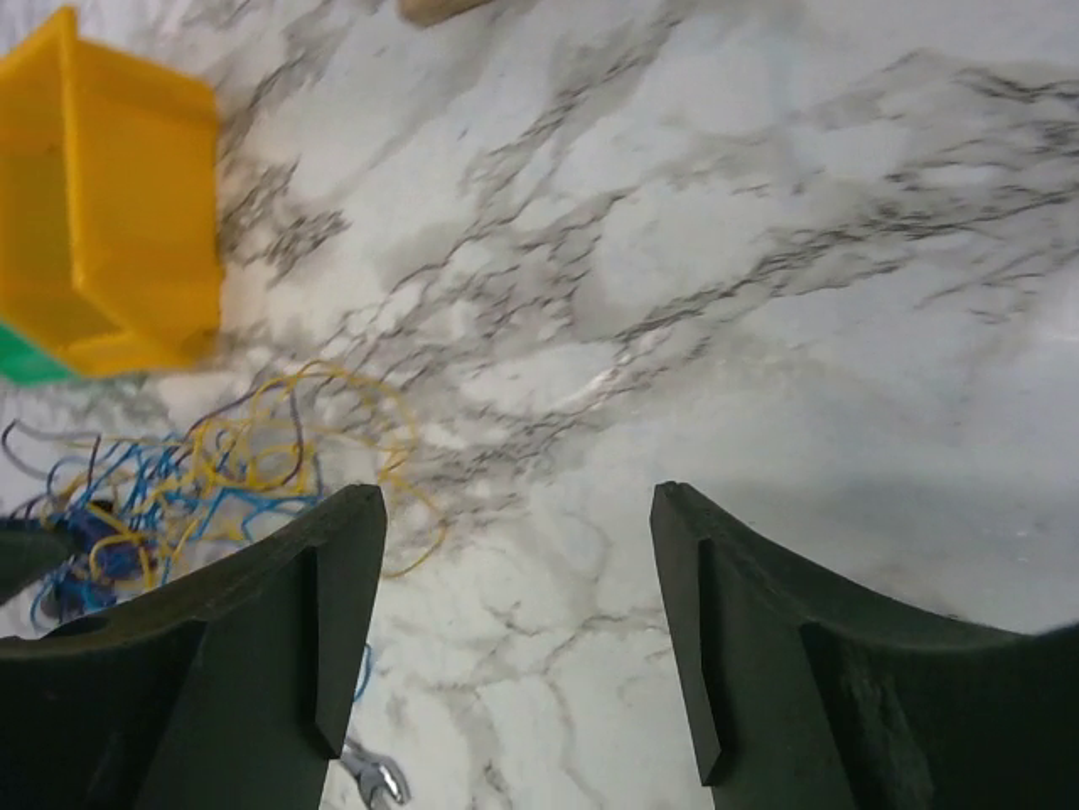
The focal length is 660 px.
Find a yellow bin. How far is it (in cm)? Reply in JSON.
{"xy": [110, 269], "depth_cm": 33.2}
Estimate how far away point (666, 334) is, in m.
0.231
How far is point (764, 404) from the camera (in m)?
0.212
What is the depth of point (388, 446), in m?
0.312
